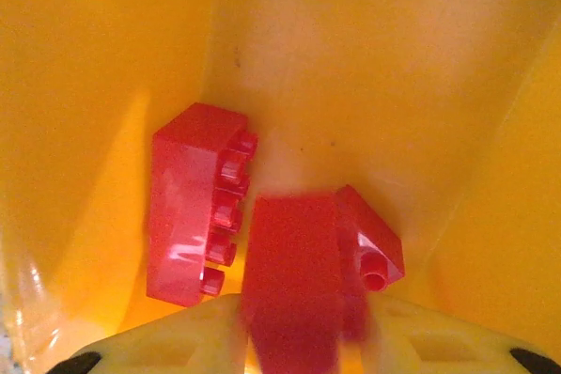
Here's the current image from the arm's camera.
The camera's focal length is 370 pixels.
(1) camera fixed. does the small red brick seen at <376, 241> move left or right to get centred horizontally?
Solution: left
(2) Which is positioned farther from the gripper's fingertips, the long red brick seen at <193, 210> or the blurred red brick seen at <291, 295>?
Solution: the long red brick
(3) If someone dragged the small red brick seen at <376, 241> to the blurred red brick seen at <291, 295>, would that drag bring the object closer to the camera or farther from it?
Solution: closer
